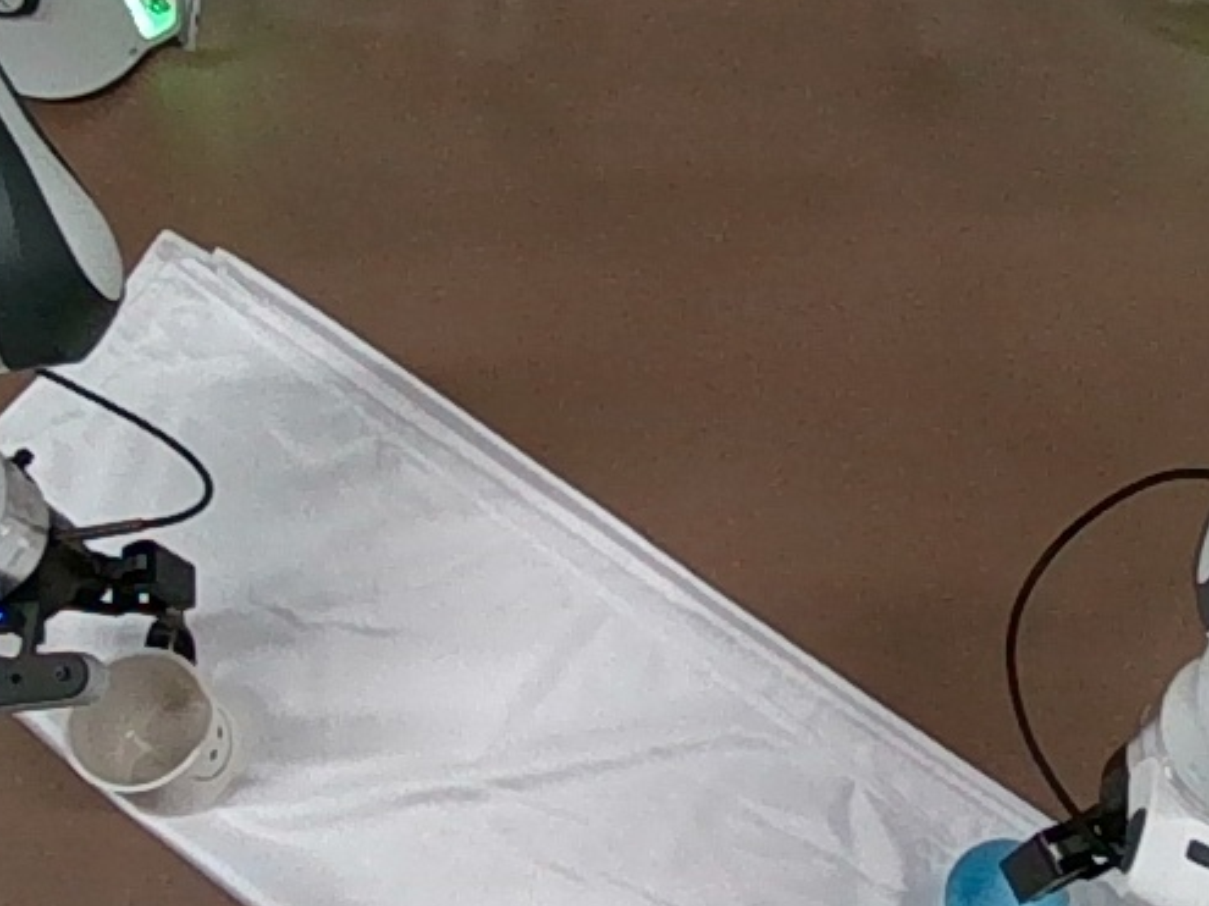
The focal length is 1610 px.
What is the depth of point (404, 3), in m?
1.28
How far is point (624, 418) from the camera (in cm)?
117.1
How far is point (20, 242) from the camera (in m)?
0.73
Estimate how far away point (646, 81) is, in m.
1.26
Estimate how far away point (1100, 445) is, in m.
1.15
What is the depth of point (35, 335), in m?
0.75
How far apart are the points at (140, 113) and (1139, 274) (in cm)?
78.3
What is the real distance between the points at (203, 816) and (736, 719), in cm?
36.0
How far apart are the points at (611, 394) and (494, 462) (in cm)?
10.3
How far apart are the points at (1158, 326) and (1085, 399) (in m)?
0.09
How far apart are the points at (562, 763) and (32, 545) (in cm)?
37.6
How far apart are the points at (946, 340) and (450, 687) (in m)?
0.44
